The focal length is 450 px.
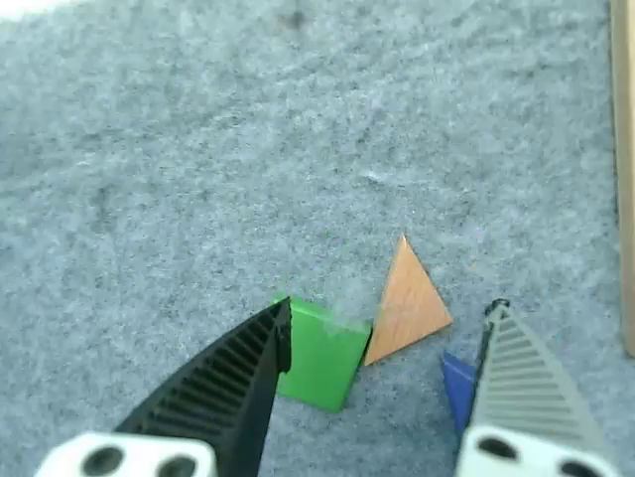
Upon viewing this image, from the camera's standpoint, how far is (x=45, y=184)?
6.19 inches

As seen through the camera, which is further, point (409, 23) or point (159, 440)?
point (409, 23)

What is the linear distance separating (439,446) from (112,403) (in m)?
0.128

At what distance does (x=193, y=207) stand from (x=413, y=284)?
0.258 feet

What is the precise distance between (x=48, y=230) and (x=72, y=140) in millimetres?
34

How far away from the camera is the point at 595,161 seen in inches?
5.55

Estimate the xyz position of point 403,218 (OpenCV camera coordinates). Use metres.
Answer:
(0.029, -0.007, 0.150)

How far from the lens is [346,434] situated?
0.174 m

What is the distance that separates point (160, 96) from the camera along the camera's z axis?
147 mm

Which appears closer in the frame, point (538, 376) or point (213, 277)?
point (538, 376)

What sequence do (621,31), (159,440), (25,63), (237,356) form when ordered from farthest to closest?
(25,63), (621,31), (237,356), (159,440)

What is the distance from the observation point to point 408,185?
14.7 cm

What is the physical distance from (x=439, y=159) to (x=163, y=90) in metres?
0.092

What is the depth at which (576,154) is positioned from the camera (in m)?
0.141

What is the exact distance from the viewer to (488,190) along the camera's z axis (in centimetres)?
14.5

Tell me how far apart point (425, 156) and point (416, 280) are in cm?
4.0

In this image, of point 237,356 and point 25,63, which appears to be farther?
point 25,63

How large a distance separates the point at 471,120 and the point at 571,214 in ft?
0.148

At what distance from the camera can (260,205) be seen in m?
0.153

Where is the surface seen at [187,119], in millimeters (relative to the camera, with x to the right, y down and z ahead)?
(-43, -39, 148)

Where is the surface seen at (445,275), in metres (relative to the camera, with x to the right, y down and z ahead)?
(0.044, 0.013, 0.154)

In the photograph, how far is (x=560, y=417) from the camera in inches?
3.10

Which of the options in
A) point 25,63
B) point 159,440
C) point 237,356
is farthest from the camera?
point 25,63
